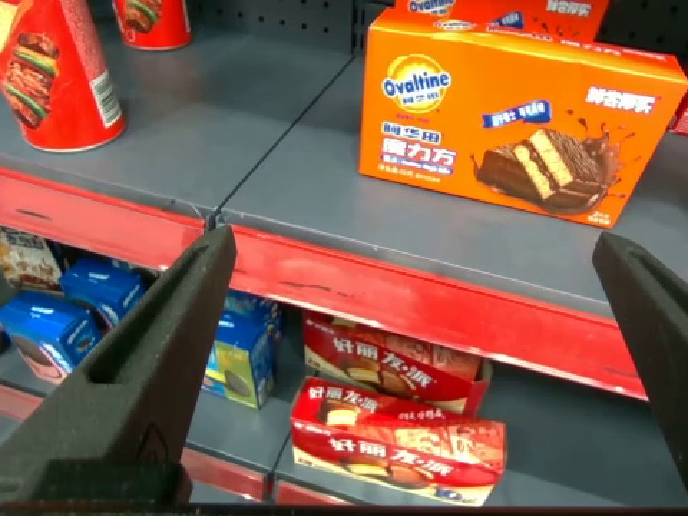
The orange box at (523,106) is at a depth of 27.1 centimeters.
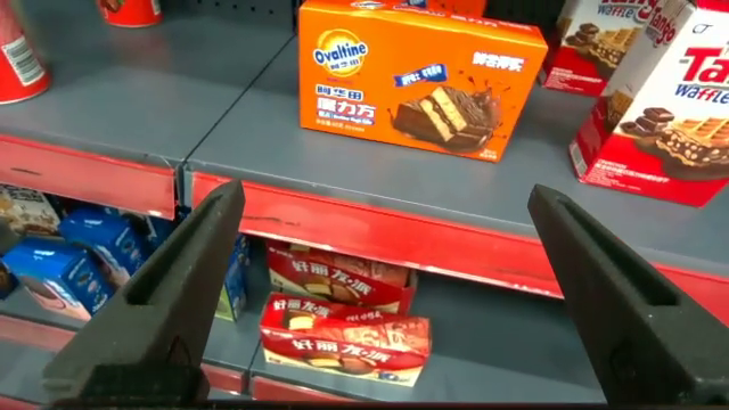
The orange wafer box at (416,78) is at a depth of 29.0 centimeters.
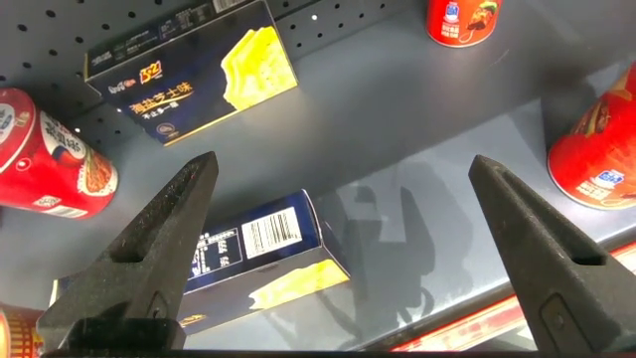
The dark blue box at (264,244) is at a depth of 16.7 centimeters.
